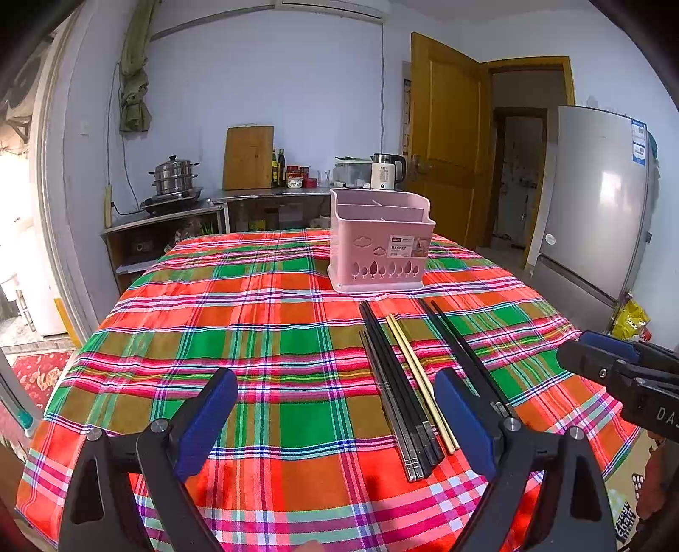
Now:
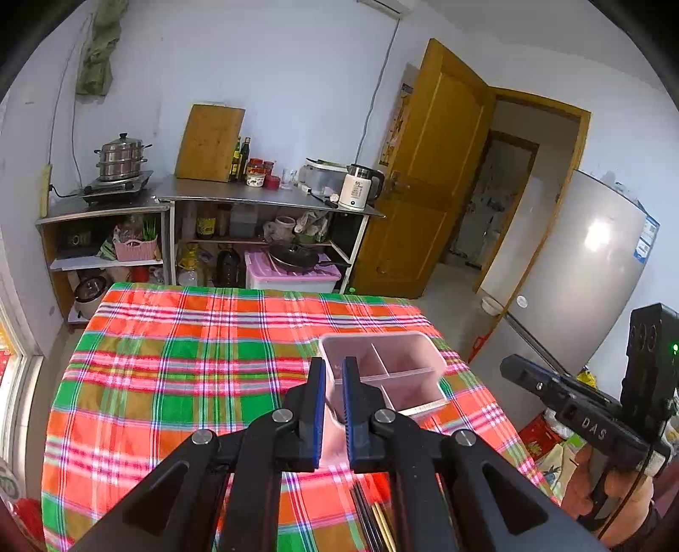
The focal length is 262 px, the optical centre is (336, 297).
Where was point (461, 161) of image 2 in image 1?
[475, 137]
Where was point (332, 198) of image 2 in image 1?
[365, 187]
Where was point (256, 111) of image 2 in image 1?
[283, 126]
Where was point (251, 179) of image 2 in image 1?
[291, 182]
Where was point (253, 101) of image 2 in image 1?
[277, 118]
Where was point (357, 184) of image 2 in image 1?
[383, 169]
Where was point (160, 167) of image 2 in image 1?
[209, 184]
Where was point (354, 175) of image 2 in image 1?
[379, 162]
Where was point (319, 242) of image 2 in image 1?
hidden
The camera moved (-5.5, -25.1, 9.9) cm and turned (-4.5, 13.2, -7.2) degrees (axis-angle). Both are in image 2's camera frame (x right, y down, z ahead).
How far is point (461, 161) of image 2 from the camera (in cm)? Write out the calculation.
Same point in image 1: (475, 137)
Lens distortion: too large to triangulate
Depth ≈ 157.1 cm
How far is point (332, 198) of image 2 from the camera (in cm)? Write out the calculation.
Same point in image 1: (365, 187)
Lens distortion: too large to triangulate
Depth ≈ 137.8 cm
